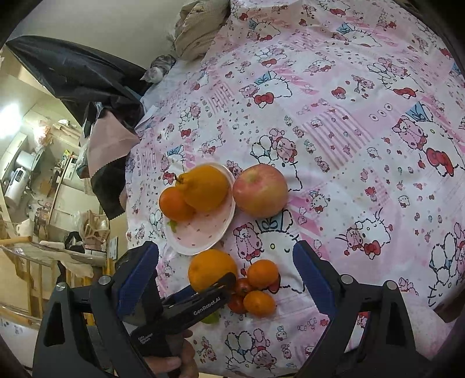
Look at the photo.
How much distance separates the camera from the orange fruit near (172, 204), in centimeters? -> ~34.8 centimetres.
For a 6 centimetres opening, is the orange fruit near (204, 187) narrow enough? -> No.
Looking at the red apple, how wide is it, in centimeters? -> ~7.7 centimetres.
